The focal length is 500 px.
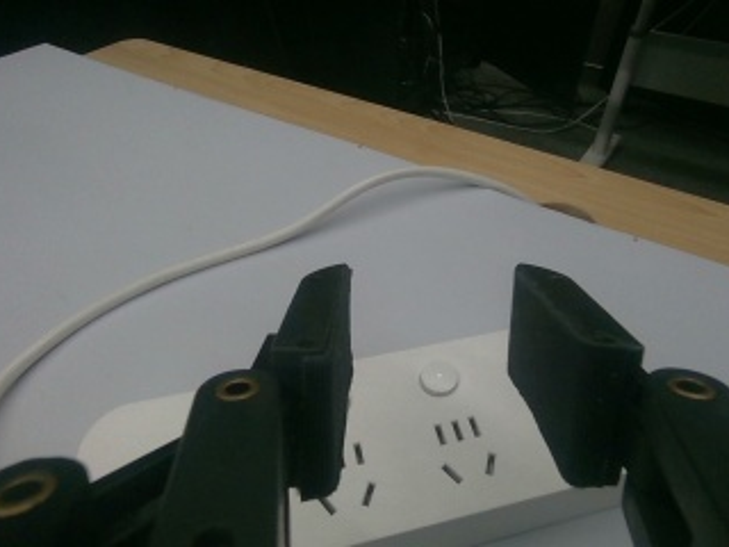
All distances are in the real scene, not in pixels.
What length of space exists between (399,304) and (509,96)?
1842mm

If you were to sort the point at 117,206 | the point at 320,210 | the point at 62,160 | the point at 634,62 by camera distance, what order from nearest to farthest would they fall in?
the point at 320,210 < the point at 117,206 < the point at 62,160 < the point at 634,62

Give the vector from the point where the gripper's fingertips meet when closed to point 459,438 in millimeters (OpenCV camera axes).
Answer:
(21, 49, 59)

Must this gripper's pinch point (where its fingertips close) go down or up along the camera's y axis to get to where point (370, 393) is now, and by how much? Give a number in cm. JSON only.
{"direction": "down", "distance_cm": 3.6}

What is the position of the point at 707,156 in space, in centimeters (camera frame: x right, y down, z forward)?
(107.5, -36.8, 151.2)

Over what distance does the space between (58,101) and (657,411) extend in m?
0.496

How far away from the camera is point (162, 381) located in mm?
225

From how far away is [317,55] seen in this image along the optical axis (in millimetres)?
1485

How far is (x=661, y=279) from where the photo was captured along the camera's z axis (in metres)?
0.266

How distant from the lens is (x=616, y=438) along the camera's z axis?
0.245ft

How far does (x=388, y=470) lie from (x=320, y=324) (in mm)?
103

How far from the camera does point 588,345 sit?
0.073m

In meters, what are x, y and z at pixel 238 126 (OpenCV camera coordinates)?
(-0.098, -0.114, 0.385)

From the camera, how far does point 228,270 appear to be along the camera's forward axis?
10.78 inches

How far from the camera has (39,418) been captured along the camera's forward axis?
213 mm

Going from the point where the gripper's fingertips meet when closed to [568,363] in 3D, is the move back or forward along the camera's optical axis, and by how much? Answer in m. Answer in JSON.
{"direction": "back", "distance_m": 0.034}

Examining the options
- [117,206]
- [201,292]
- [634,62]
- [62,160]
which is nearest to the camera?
[201,292]

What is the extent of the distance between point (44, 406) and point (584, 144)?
170.9cm

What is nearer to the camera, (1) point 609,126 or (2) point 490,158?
(2) point 490,158

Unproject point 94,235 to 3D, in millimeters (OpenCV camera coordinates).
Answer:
(-160, -22, 297)

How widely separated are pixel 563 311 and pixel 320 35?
1.541m

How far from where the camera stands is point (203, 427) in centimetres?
6.2

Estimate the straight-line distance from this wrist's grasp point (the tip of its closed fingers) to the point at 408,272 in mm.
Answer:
162

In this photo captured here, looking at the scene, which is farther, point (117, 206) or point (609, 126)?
point (609, 126)

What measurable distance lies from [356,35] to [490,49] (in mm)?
619

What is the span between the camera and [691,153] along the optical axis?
152.6 centimetres
